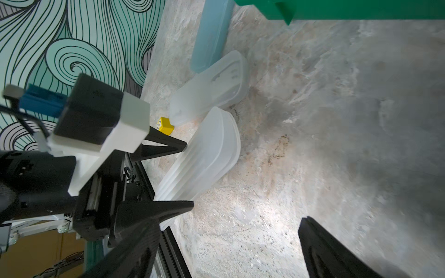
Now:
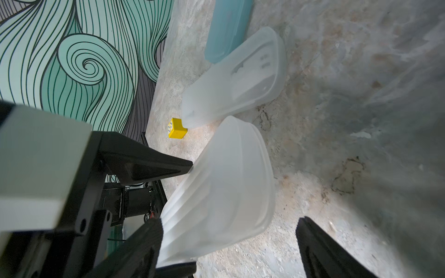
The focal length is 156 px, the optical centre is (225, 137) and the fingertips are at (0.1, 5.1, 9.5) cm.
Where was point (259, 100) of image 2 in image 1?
[230, 101]
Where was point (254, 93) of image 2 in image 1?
[227, 96]
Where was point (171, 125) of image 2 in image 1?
[160, 123]
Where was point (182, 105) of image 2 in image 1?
[169, 106]
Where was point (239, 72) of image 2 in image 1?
[216, 80]
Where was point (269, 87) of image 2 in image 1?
[237, 92]
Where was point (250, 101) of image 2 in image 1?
[224, 101]
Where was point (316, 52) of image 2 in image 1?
[265, 70]
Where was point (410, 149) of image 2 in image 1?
[308, 127]
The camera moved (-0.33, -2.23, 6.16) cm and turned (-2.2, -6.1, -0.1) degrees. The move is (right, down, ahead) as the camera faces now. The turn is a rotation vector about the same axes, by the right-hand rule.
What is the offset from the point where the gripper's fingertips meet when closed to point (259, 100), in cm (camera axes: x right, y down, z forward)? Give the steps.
Match in image 1: (230, 101)
Lens distortion: small
With the camera's turn undone = (230, 101) rotated by (2.2, 6.1, 0.1) degrees = (247, 94)
Disparity in x = 247 - 259 = -12 px
Pixels from centre = 247 - 225 = 22 px
Depth = (focal length * move right - pixels from centre * move ahead) / disparity = (156 * (-0.33) - 22 * 6.16) / (-12) = (-51.48 - 135.52) / (-12) = -187 / (-12) = 15.6 cm
Right of the camera ≈ 3.4 cm
Down from the camera ≈ -3.4 cm
From the fingertips = (right, down, depth) - fingertips = (3.4, -3.4, 15.6) - (0.1, 5.1, 9.5) = (3.3, -8.5, 6.1) cm
Would closing now pinch that exact spot? no
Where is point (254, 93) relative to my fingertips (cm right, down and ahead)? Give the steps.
Match in image 1: (227, 96)
Lens distortion: small
With the camera's turn undone = (227, 96) rotated by (2.2, 6.1, 0.1) degrees = (244, 89)
Disparity in x = 244 - 254 = -10 px
Pixels from centre = 244 - 225 = 19 px
Depth = (focal length * move right - pixels from centre * move ahead) / disparity = (156 * (-0.33) - 19 * 6.16) / (-10) = (-51.48 - 117.04) / (-10) = -168.52 / (-10) = 16.9 cm
Right of the camera ≈ 3.2 cm
Down from the camera ≈ -4.4 cm
From the fingertips = (right, down, depth) - fingertips = (3.2, -4.4, 16.9) - (0.1, 5.1, 9.5) = (3.1, -9.5, 7.4) cm
Would closing now pinch that exact spot? no
